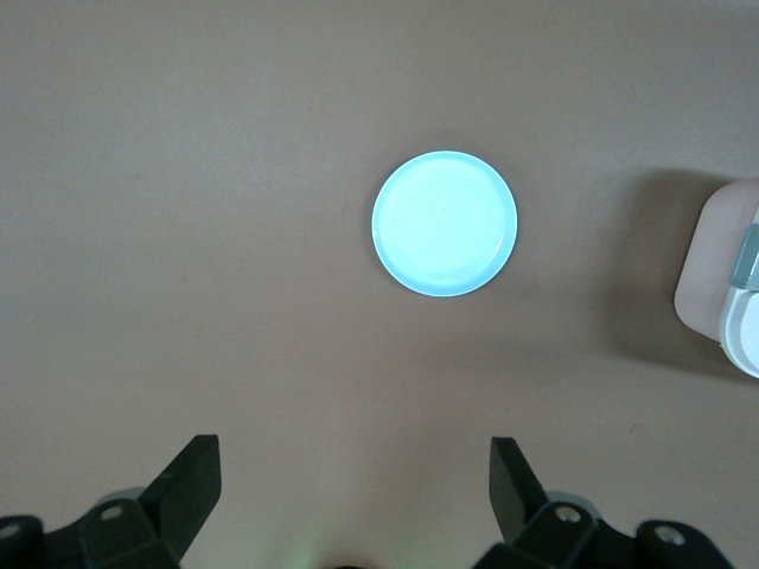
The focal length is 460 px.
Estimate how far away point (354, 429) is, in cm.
66.0
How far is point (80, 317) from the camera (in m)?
0.646
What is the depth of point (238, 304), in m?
0.635
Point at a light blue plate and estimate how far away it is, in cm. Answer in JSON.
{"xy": [444, 219], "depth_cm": 60.1}
